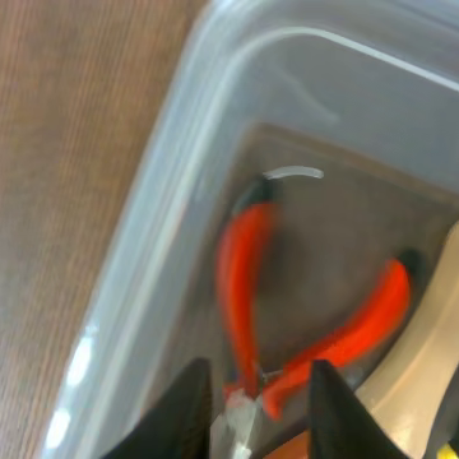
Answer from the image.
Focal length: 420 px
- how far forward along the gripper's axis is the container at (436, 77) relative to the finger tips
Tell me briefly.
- 10.4 cm from the fingertips.
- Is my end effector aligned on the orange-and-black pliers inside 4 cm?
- no
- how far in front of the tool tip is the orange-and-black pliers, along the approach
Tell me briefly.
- Still 5.9 cm.
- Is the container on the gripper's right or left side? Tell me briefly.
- The container? right.
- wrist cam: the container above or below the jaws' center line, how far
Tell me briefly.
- 5.8 cm up.
